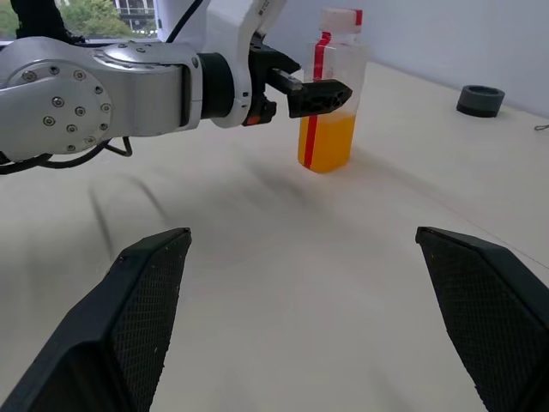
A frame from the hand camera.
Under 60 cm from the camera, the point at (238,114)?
yes

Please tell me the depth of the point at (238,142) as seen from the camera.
about 44.3 cm

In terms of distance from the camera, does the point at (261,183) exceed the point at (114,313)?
yes

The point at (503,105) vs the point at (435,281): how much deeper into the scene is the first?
about 50.3 cm

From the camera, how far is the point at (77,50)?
about 20.7 cm

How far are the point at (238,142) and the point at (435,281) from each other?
about 37.5 cm

